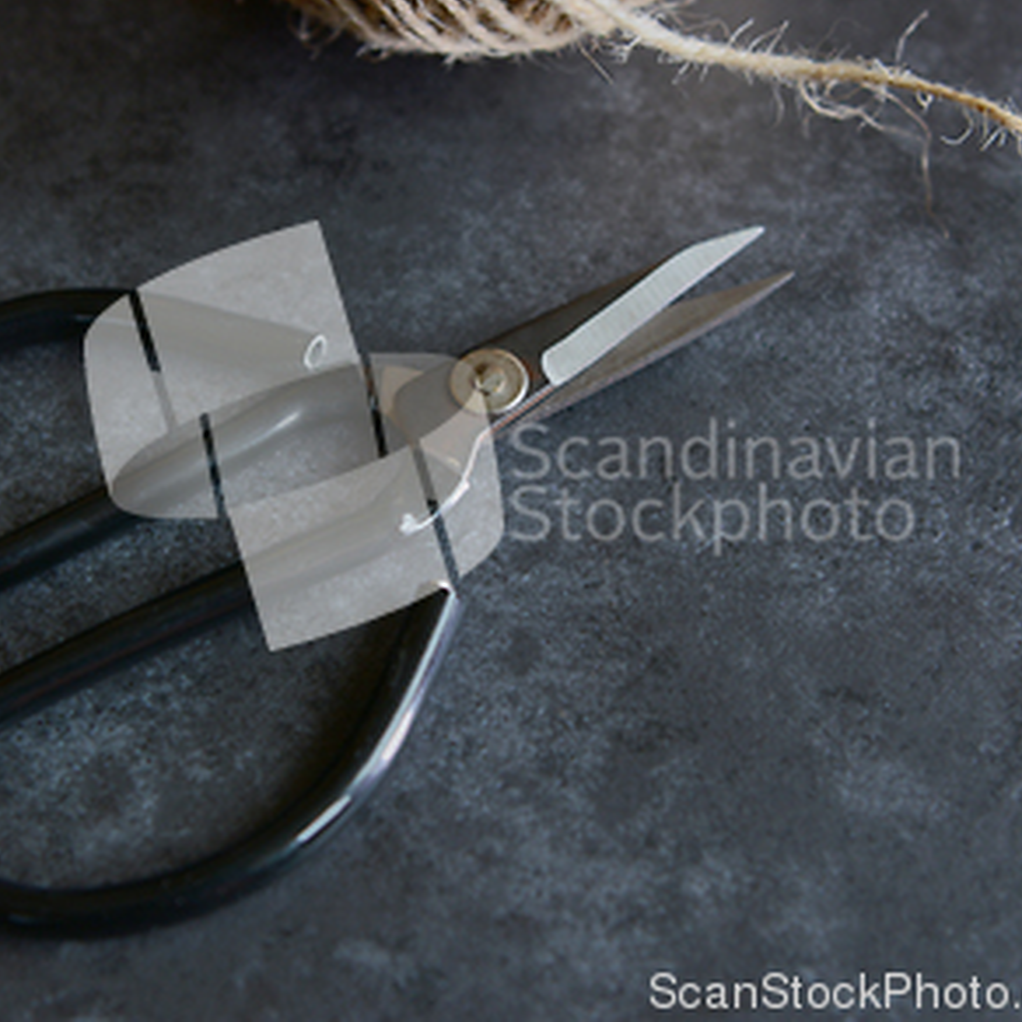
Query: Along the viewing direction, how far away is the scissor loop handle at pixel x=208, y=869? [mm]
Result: around 316 mm
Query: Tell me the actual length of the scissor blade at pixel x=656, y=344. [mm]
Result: around 55 mm
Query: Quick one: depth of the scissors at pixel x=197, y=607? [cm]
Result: around 32.9 cm
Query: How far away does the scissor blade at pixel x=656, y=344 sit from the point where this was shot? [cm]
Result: around 35.2 cm
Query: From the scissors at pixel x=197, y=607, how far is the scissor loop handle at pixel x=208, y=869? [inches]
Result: around 1.6 in
